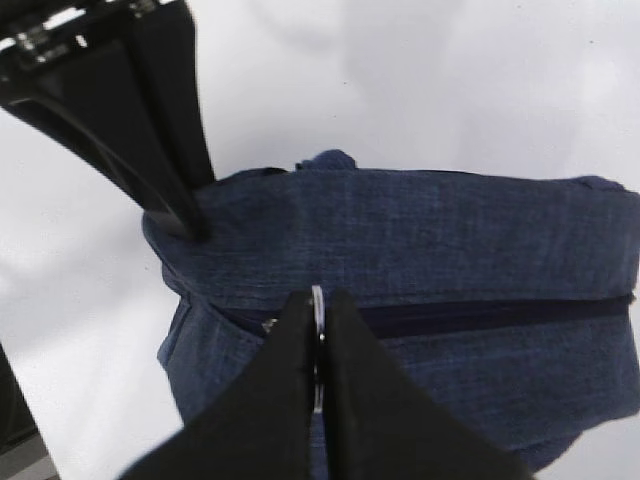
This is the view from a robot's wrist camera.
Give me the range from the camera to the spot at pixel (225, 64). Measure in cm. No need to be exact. 38 cm.
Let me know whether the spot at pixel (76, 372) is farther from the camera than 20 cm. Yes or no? Yes.
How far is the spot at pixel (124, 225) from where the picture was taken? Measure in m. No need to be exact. 0.37 m.
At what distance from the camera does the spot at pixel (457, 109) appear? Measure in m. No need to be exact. 0.40 m.
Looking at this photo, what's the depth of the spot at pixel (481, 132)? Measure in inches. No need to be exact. 16 in.
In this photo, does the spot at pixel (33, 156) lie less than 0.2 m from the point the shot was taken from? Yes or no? No.
